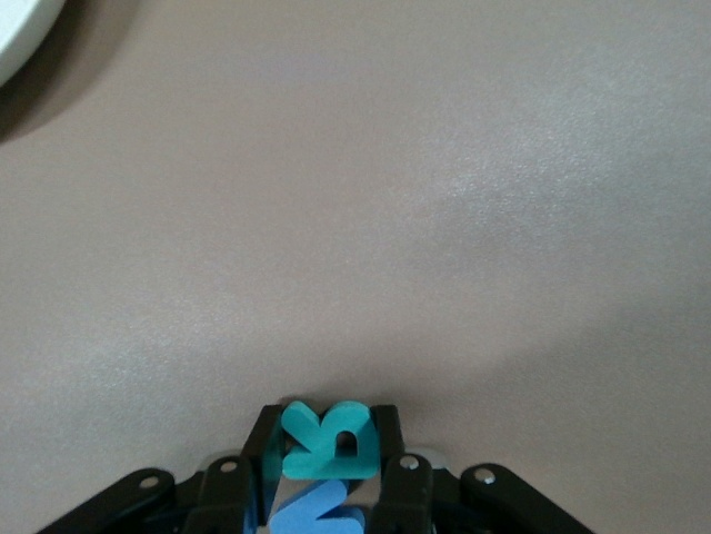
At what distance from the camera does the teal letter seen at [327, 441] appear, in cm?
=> approx. 15 cm
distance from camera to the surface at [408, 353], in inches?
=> approx. 6 in
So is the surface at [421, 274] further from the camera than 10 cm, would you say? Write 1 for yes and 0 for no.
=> 1
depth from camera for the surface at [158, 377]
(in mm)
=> approx. 165 mm
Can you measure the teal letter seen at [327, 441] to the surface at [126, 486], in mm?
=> approx. 66 mm
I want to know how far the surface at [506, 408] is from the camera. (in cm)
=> approx. 16 cm
